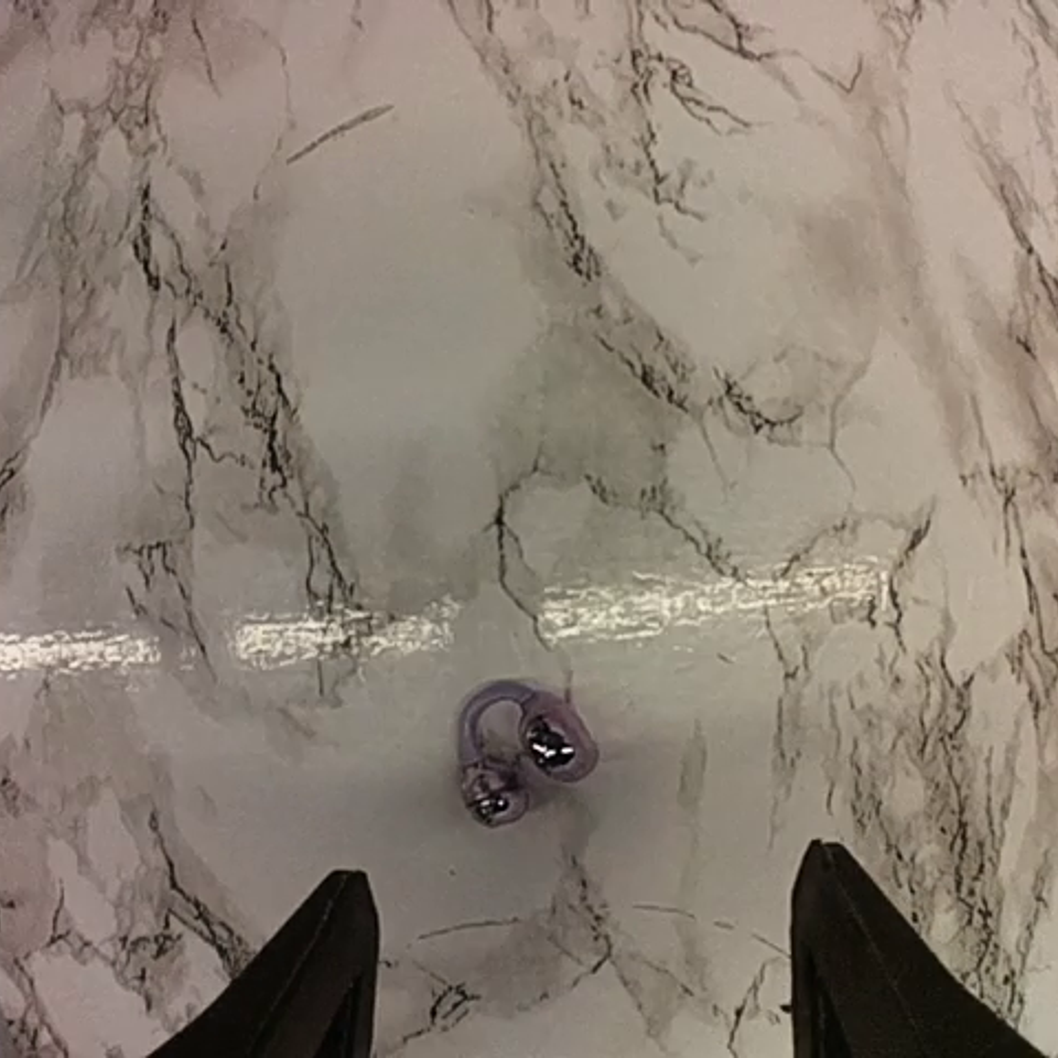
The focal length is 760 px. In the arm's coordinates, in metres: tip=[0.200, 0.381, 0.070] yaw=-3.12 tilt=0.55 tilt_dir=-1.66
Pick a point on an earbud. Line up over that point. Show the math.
Earbud: at (521, 750)
Going straight down, the gripper lands at: (538, 795)
Offset right in the picture ~ -0.004 m
Offset up in the picture ~ 0.010 m
Picture right, in the arm's axes = (cos(yaw), sin(yaw)) = (cos(-3.12), sin(-3.12)) = (-1.000, -0.022)
Picture up, in the arm's axes = (-sin(yaw), cos(yaw)) = (0.022, -1.000)
Move = offset right * picture right + offset up * picture up = -0.004 * (-1.000, -0.022) + 0.010 * (0.022, -1.000) = (0.004, -0.010) m
Goal = tip + move = (0.200, 0.381) + (0.004, -0.010) = (0.204, 0.371) m
Length of the move = sqrt(0.004**2 + (-0.010)**2) = 0.011 m
Lined up before moving (within 0.02 m)? 0.011 < 0.02, so yes
